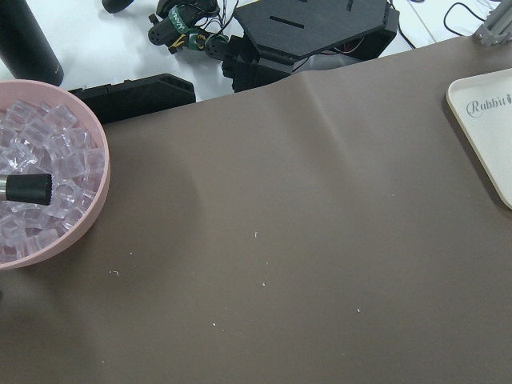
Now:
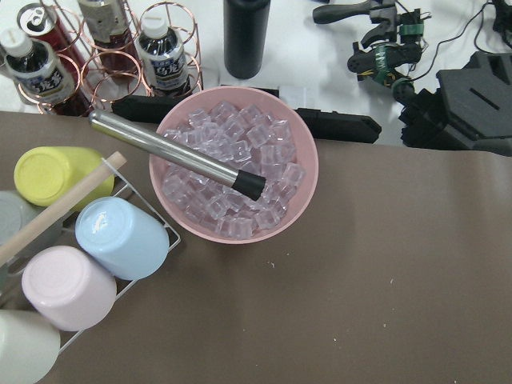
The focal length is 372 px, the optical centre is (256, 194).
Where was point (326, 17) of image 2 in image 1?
[113, 2]
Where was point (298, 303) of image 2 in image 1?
[159, 302]
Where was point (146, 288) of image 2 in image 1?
out of view
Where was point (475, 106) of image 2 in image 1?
[280, 31]
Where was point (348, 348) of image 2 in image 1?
[232, 326]
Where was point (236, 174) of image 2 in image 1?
[5, 181]
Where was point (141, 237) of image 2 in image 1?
out of view
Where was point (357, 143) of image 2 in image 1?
[173, 109]
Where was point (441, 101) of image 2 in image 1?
[247, 38]
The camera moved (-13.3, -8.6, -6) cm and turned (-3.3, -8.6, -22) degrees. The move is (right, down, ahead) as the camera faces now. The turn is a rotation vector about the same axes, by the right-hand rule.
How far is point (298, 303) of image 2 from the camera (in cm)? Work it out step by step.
Same point in image 1: (159, 302)
Lens distortion: small
Corrected for the turn = (159, 302) rotated by (3.3, 8.6, 22) degrees = (189, 245)
Parallax in x = 189 - 298 = -109 px
Pixels from centre = 189 - 256 = -67 px
Depth = (focal length * move right - pixels from centre * move ahead) / parallax = (372 * (-13.3) - (-67) * (-6)) / (-109) = (-4947.6 - 402) / (-109) = -5349.6 / (-109) = 49.1 cm
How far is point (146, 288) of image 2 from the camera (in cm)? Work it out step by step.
Same point in image 1: out of view, so can't triangulate
Depth by eye ≈ 48.1 cm
